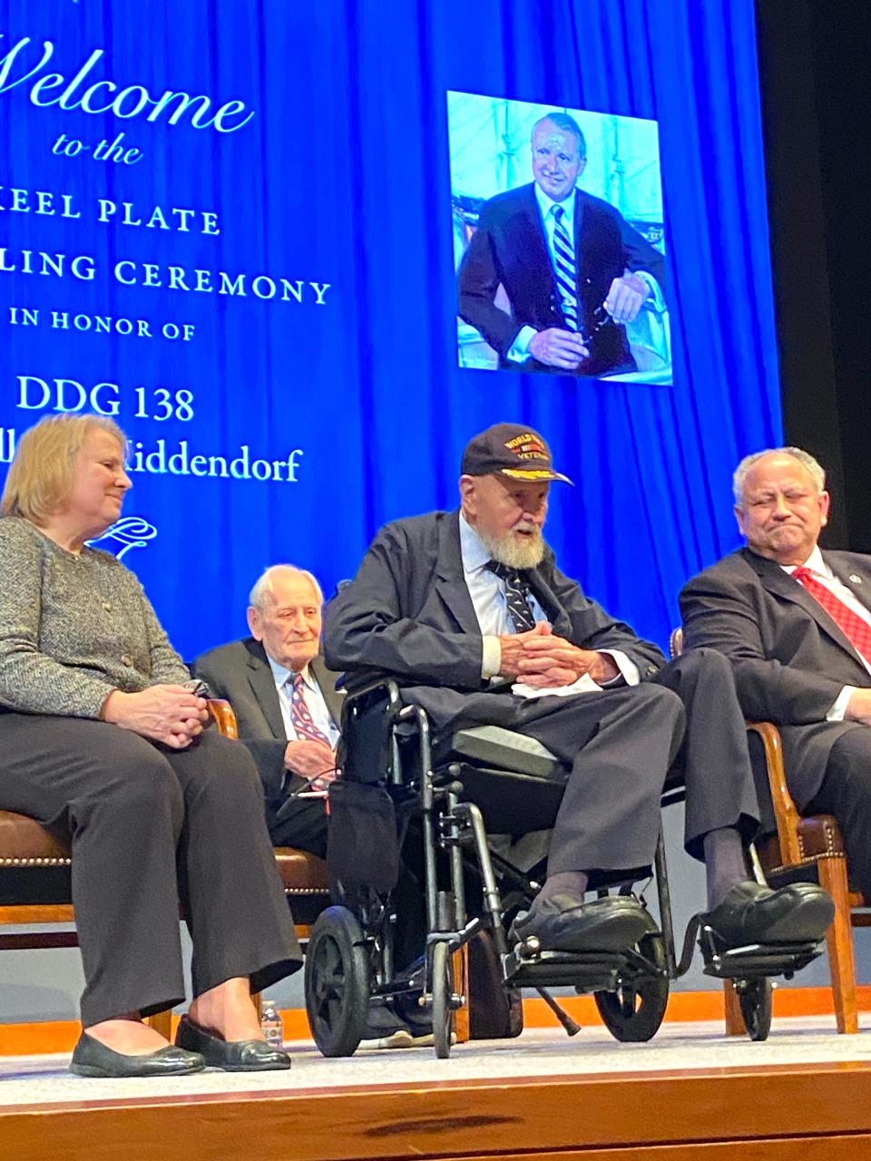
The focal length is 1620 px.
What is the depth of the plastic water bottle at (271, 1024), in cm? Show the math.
Endpoints: (269, 1000), (275, 1047)
True size ≈ 10.0 cm
Size in the image = √((275 - 269)² + (1047 - 1000)²) = 47 px
Distance from the camera = focal length × true size / size in the image = 1620 × 10.0 / 47 = 344.7 cm
